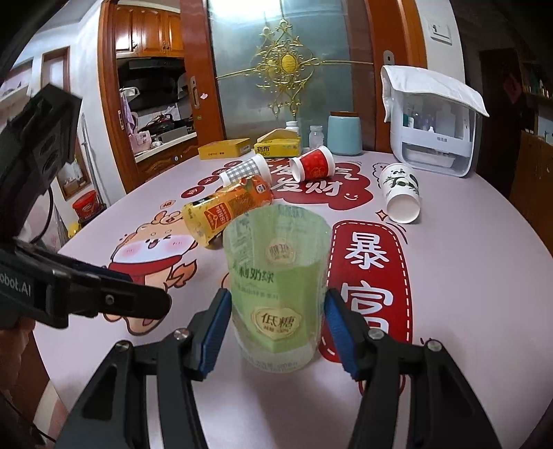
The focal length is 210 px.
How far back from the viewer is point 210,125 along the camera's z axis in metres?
0.770

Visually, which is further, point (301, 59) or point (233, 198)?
point (301, 59)

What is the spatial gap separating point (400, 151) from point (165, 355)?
0.620 meters

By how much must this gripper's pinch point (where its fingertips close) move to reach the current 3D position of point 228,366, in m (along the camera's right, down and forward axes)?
(-0.040, 0.068, 0.016)

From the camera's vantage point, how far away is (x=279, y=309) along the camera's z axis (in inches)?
3.59

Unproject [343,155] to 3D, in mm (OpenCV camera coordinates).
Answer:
(197, -250, 582)

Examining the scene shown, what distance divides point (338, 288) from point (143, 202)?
498mm

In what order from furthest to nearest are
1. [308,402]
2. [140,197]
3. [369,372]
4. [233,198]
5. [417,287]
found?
[140,197] → [233,198] → [417,287] → [308,402] → [369,372]

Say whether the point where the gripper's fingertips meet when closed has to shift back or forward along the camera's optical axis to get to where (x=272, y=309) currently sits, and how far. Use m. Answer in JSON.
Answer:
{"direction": "back", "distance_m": 0.038}

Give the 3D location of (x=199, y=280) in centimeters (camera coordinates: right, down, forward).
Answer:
(-8.9, 4.9, 22.8)

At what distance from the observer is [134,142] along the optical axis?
1154 mm

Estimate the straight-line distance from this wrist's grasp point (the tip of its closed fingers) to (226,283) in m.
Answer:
0.110

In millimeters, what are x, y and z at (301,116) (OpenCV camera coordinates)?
(88, -439, 671)

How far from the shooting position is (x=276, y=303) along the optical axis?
0.292 ft

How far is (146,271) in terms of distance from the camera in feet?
0.809

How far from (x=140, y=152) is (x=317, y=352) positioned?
165.6 centimetres

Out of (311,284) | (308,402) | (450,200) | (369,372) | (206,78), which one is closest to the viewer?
(369,372)

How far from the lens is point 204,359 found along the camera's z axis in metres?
0.067

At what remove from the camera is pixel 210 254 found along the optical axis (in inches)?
10.45

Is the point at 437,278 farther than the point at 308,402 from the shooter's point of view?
Yes

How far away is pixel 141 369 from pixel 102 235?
1.457 feet

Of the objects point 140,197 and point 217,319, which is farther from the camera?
point 140,197

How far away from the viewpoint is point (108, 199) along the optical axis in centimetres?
127.9

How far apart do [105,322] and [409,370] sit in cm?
29.0

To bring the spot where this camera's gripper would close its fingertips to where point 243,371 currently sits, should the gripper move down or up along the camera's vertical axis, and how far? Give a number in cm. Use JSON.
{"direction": "down", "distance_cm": 6.9}

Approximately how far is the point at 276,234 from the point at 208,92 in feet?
2.814

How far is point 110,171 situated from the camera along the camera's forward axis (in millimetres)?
1110
